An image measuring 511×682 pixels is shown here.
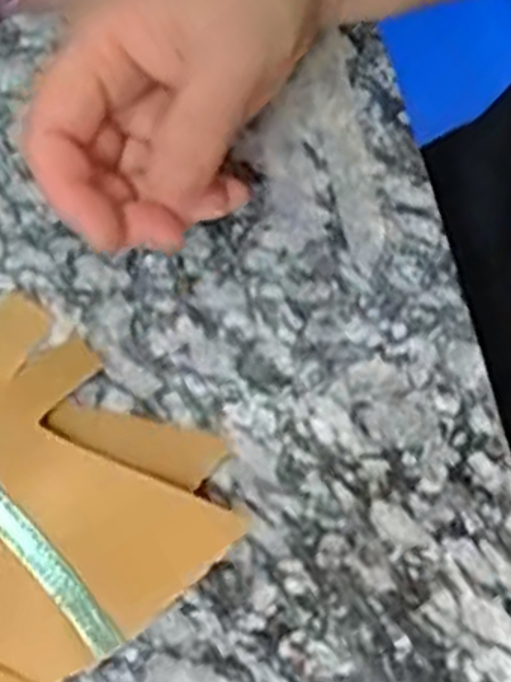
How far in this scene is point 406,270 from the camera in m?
0.358

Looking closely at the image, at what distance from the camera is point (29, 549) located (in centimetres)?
32.0

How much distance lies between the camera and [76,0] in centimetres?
40.6

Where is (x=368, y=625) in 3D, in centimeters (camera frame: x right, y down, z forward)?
(3.5, 8.6, 31.6)

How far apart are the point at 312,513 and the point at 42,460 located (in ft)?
0.288

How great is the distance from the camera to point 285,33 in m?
0.328

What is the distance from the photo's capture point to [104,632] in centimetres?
30.6

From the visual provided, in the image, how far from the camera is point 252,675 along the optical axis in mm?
311

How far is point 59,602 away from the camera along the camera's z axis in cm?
31.3

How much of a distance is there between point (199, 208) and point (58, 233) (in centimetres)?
6.7

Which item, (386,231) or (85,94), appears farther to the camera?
(386,231)

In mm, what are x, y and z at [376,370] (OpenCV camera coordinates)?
(41, 10, 345)

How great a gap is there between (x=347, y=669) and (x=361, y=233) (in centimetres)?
14.7

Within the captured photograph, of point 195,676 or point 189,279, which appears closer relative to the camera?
point 195,676

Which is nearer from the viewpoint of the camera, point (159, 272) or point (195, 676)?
point (195, 676)

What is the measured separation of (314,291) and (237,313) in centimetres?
2.8

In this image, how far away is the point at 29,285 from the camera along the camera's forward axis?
1.174ft

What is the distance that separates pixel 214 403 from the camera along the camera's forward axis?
341 millimetres

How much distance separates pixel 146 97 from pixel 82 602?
0.164m

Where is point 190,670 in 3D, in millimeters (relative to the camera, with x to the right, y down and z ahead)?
(-19, 98, 312)

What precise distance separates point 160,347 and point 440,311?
0.322 feet
